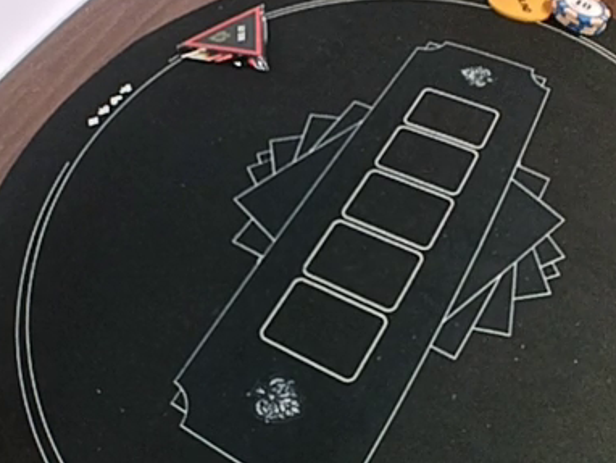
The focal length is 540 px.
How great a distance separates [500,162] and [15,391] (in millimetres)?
265

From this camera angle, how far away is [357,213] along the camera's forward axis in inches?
10.17

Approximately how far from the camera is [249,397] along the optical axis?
21.2cm

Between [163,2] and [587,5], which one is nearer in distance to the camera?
[587,5]

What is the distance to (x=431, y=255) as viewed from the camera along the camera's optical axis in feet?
0.787

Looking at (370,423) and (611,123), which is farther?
(611,123)

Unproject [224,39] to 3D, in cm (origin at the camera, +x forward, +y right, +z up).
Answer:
(34.2, -5.4, 12.7)

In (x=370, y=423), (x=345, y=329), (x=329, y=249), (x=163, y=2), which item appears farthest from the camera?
(x=163, y=2)

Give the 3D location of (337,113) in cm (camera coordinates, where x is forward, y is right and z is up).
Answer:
(30.0, 1.7, 6.6)

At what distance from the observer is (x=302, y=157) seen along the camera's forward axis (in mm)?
284

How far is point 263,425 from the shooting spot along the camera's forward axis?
0.669ft

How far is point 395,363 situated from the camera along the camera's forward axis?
213mm

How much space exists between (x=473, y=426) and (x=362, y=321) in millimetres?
64

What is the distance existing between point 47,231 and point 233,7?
21.8cm

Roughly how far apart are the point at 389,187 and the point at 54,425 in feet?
0.635

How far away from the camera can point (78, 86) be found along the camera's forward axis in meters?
0.360

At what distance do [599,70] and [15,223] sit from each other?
14.50 inches

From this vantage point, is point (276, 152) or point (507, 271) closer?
point (507, 271)

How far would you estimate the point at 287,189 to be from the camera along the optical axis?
272mm

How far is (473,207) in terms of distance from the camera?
253mm

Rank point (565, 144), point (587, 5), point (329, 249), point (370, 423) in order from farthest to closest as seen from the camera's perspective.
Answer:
1. point (587, 5)
2. point (565, 144)
3. point (329, 249)
4. point (370, 423)

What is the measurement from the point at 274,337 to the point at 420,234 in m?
0.082

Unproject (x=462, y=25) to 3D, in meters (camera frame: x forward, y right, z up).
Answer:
(0.341, 0.103, 0.140)
